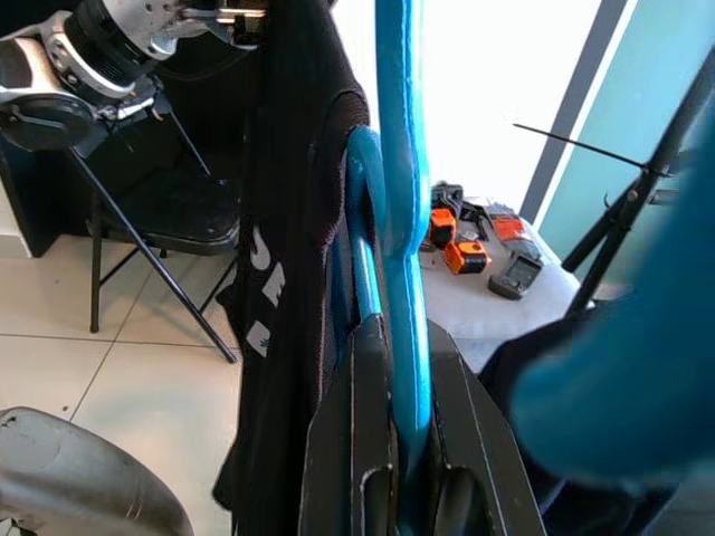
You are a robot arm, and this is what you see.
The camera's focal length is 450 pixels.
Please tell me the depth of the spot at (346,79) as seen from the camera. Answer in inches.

4.9in

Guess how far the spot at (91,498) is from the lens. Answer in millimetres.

399mm

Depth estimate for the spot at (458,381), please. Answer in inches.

2.9in

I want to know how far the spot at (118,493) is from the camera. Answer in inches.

16.5in

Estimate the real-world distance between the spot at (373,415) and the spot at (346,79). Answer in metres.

0.094m

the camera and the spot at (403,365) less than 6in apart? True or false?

true

